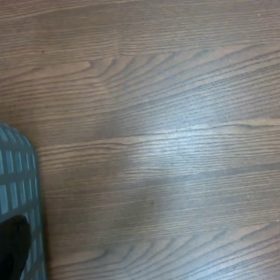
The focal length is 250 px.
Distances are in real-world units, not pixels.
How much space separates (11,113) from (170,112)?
24.1 cm

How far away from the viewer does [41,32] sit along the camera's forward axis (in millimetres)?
405

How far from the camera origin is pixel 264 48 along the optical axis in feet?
1.293

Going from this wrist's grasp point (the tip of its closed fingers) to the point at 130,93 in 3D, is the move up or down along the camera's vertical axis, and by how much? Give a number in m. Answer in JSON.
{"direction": "up", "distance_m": 0.106}

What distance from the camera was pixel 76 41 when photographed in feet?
1.320

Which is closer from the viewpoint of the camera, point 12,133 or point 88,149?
point 12,133

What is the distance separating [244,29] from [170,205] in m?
0.307

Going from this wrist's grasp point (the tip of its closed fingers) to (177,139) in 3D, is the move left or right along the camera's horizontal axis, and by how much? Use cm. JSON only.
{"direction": "right", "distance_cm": 5.2}

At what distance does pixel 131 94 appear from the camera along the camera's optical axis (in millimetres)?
395

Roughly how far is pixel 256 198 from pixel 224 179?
5.8cm

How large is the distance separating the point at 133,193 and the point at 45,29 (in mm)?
289

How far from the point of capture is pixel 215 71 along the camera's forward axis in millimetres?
394

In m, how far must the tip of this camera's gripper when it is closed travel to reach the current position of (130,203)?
0.297

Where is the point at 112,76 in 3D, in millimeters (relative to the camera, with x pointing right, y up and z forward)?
(-42, 100, 397)

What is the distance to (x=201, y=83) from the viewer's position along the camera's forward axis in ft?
1.290

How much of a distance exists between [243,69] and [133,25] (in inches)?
7.43

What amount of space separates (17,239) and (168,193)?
1.033 feet

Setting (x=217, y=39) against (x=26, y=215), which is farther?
(x=217, y=39)

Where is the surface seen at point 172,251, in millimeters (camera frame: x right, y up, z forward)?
(51, -169, 379)

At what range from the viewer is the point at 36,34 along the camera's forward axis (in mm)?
404

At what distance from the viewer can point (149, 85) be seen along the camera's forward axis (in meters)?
0.395

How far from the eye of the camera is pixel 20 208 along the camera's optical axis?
0.292 meters

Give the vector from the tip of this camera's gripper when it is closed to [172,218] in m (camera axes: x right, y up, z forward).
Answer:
(0.043, -0.085, 0.287)

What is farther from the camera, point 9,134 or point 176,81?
point 176,81

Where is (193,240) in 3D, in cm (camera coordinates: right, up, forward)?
(8.2, -15.3, 37.9)
